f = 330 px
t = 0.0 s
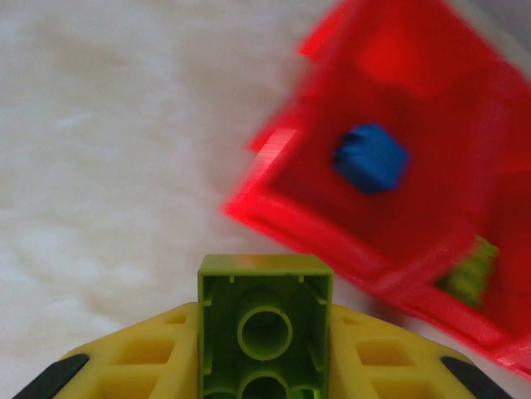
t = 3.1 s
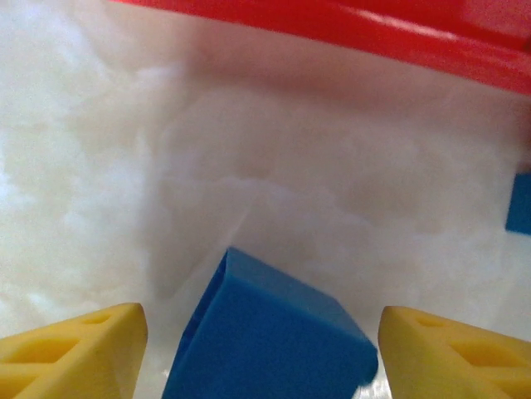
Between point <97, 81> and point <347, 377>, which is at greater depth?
point <97, 81>
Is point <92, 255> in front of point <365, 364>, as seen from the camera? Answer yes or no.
no
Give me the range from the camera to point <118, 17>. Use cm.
9.2 cm
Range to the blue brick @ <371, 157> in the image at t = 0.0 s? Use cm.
22.2 cm
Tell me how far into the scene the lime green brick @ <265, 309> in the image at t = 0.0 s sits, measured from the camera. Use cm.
7.7 cm
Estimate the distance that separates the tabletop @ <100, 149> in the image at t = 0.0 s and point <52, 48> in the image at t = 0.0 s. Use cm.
6.4 cm
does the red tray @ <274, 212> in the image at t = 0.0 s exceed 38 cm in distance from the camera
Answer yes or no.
no
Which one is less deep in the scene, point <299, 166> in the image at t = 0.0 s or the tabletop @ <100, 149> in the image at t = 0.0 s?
the tabletop @ <100, 149> in the image at t = 0.0 s
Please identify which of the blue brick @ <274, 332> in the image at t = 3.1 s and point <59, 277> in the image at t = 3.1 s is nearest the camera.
the blue brick @ <274, 332> in the image at t = 3.1 s
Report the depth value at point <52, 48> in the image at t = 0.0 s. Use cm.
18.6 cm
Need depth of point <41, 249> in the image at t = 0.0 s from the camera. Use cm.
17.1 cm
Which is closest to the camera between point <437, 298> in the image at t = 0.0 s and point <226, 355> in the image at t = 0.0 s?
point <226, 355> in the image at t = 0.0 s
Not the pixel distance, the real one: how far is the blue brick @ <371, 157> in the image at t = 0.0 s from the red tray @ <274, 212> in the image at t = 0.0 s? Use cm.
8.8 cm
